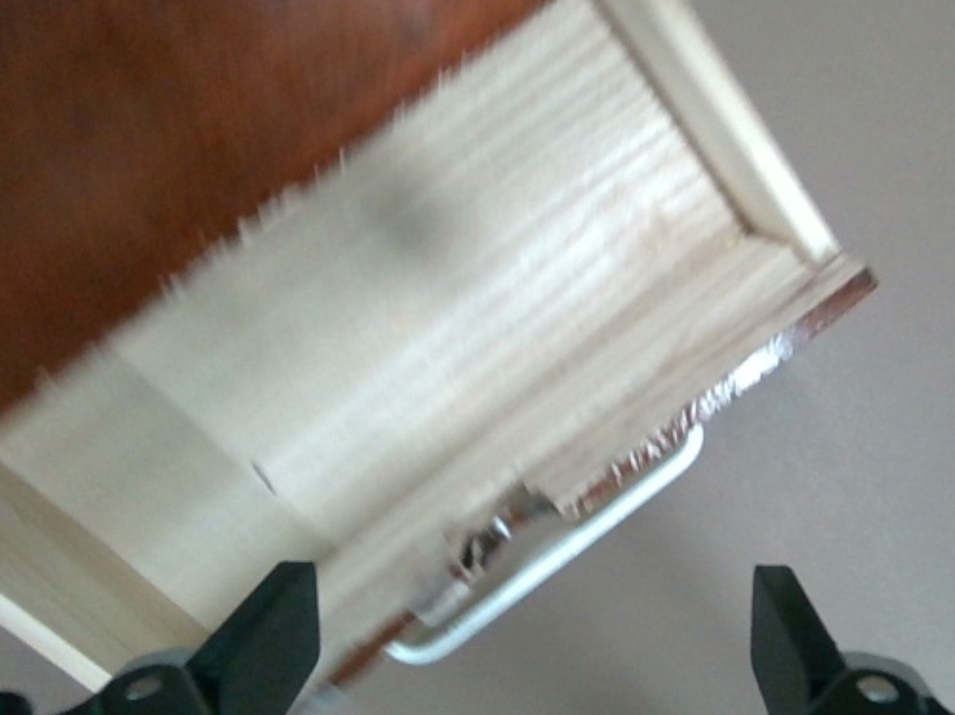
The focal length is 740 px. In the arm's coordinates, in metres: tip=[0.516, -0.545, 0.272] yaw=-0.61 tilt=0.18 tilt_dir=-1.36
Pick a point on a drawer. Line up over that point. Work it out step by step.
Drawer: at (479, 296)
Where the gripper would land: (506, 389)
Gap right in the picture ≈ -0.009 m
Gap up in the picture ≈ 0.041 m
Picture right, in the arm's axes = (cos(yaw), sin(yaw)) = (cos(-0.61), sin(-0.61)) = (0.820, -0.573)
Picture up, in the arm's axes = (-sin(yaw), cos(yaw)) = (0.573, 0.820)
Move = gap right × picture right + gap up × picture up = -0.009 × (0.820, -0.573) + 0.041 × (0.573, 0.820) = (0.016, 0.039) m
Goal = tip + move = (0.516, -0.545) + (0.016, 0.039) = (0.532, -0.506) m
Distance to move = √(0.016² + 0.039²) = 0.042 m
Lined up before the move (within 0.02 m)? 0.042 ≥ 0.02, so no
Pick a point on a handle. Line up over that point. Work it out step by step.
Handle: at (557, 544)
Where the gripper would land: (506, 389)
Gap right in the picture ≈ 0.014 m
Gap up in the picture ≈ -0.045 m
Picture right, in the arm's axes = (cos(yaw), sin(yaw)) = (cos(-0.61), sin(-0.61)) = (0.820, -0.573)
Picture up, in the arm's axes = (-sin(yaw), cos(yaw)) = (0.573, 0.820)
Move = gap right × picture right + gap up × picture up = 0.014 × (0.820, -0.573) + (-0.045) × (0.573, 0.820) = (-0.014, -0.045) m
Goal = tip + move = (0.516, -0.545) + (-0.014, -0.045) = (0.502, -0.590) m
Distance to move = √((-0.014)² + (-0.045)²) = 0.047 m
Lined up before the move (within 0.02 m)? 0.047 ≥ 0.02, so no
